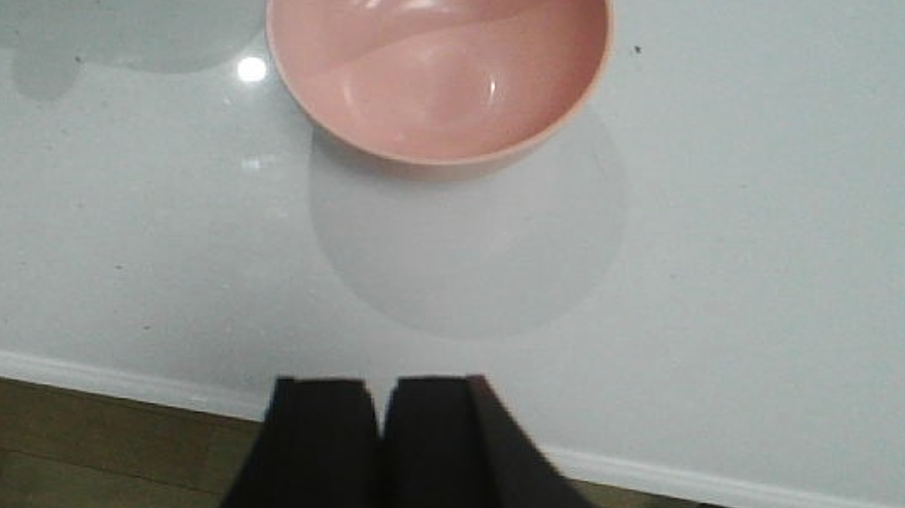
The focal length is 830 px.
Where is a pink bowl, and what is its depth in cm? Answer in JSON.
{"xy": [441, 19], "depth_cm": 37.8}
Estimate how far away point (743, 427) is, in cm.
31.7
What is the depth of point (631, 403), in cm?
32.2
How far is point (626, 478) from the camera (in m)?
0.312
